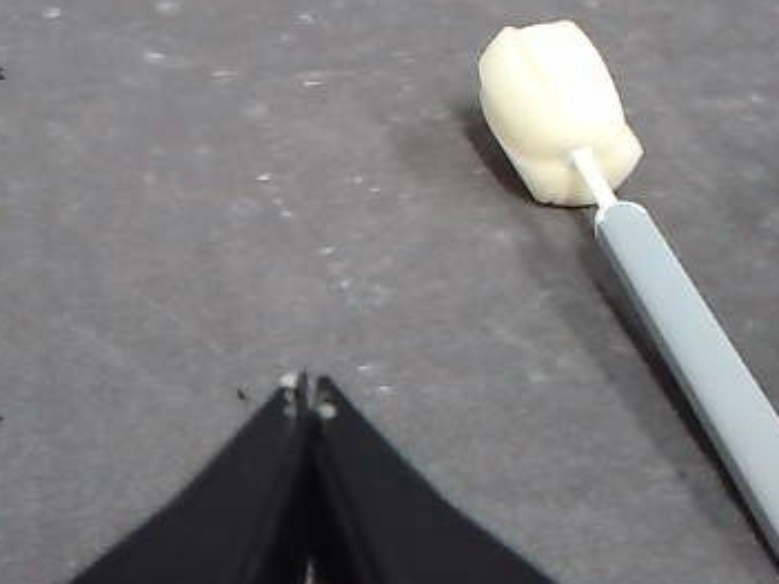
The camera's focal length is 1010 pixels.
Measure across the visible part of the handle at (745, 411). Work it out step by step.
Physical size ≈ 1.9 cm
Endpoints: (711, 432), (766, 399)
Apparent size = √((766 − 711)² + (432 − 399)²) = 64 px
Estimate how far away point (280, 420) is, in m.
0.115
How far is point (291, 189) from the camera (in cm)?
41.7
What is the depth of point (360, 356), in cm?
32.7
